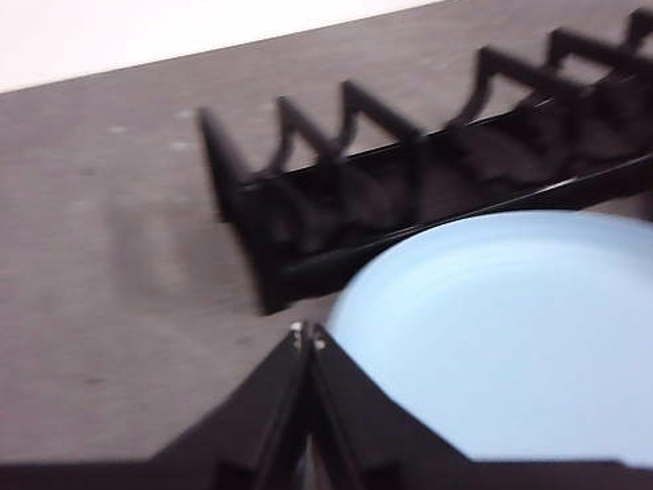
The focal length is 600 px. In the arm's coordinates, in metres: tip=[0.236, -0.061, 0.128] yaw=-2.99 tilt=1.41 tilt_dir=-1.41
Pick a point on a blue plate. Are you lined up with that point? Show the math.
Blue plate: at (545, 335)
Where the gripper would land if it went straight down: below the picture
Offset right in the picture ≈ 0.104 m
Offset up in the picture ≈ 0.134 m
Picture right, in the arm's axes = (cos(yaw), sin(yaw)) = (cos(-2.99), sin(-2.99)) = (-0.989, -0.151)
Picture up, in the arm's axes = (-sin(yaw), cos(yaw)) = (0.151, -0.989)
Move = offset right × picture right + offset up × picture up = 0.104 × (-0.989, -0.151) + 0.134 × (0.151, -0.989) = (-0.083, -0.148) m
New position = tip + move = (0.236, -0.061) + (-0.083, -0.148) = (0.153, -0.209) m
Length of the move = √((-0.083)² + (-0.148)²) = 0.170 m
Lined up (within 0.02 m)? 0.170 ≥ 0.02, so no
